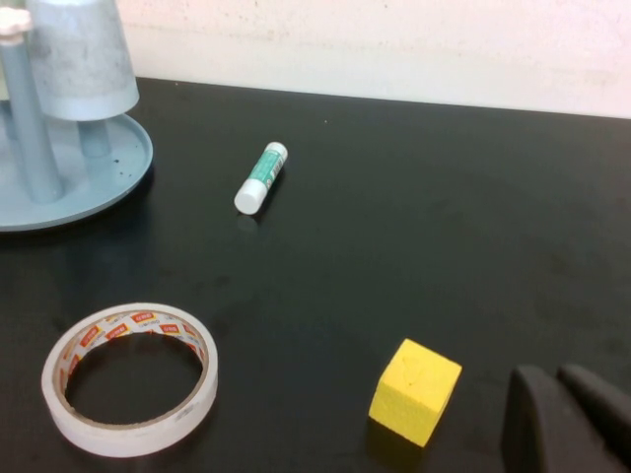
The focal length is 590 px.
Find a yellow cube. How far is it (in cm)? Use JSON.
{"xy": [414, 391], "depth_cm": 31.7}
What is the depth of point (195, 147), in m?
0.542
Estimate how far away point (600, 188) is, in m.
0.552
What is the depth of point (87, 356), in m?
0.359
